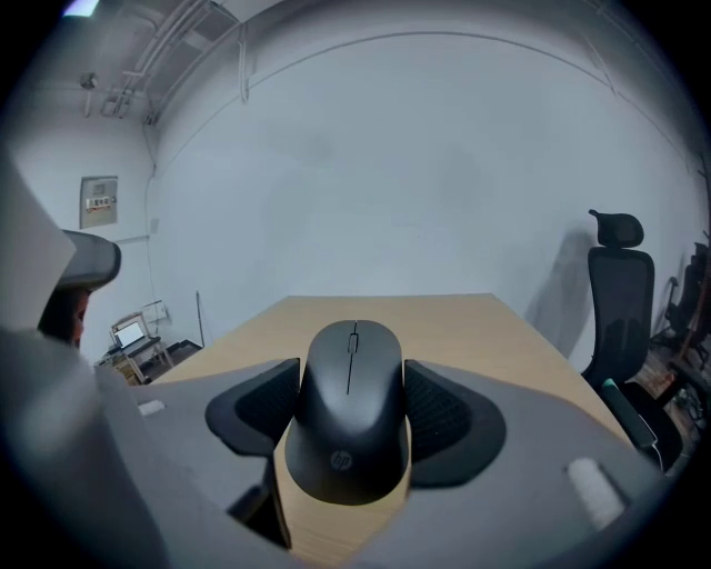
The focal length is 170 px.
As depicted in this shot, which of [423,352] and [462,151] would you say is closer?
[423,352]

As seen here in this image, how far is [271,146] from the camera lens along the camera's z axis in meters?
0.671

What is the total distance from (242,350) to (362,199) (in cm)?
68.3

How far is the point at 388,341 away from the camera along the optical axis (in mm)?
97

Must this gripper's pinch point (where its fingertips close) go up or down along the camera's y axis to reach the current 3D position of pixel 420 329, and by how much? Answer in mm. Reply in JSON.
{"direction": "down", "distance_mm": 87}

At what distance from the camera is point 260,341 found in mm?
462

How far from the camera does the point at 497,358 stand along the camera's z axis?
288 millimetres

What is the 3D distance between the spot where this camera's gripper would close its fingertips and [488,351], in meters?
0.396

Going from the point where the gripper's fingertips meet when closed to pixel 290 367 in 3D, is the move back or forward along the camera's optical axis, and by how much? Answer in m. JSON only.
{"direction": "back", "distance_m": 0.027}

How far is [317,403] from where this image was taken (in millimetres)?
72

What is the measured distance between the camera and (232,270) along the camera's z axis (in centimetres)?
92.2

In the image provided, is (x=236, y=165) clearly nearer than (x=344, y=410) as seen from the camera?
No

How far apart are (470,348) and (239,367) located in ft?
1.867

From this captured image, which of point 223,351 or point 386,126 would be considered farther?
point 386,126

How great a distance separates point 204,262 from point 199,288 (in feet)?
0.869

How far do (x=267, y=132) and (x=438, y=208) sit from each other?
933 mm

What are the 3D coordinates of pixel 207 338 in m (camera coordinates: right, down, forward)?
(-1.351, 0.531, 1.203)

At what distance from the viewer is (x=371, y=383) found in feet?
0.252

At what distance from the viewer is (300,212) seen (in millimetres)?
723

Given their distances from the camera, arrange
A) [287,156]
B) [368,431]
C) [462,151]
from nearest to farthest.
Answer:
[368,431], [462,151], [287,156]

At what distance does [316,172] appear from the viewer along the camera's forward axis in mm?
659

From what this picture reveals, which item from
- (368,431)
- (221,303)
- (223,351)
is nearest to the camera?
(368,431)

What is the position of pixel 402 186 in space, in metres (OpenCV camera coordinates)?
(0.187, -0.369, 0.595)

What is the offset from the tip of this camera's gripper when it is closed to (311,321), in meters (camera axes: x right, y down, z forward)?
(-0.143, 0.090, 0.458)

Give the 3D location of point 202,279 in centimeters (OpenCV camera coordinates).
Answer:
(-117.5, -0.7, 104.0)

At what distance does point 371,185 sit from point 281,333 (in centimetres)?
64.3

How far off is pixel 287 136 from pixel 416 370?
39.66 inches
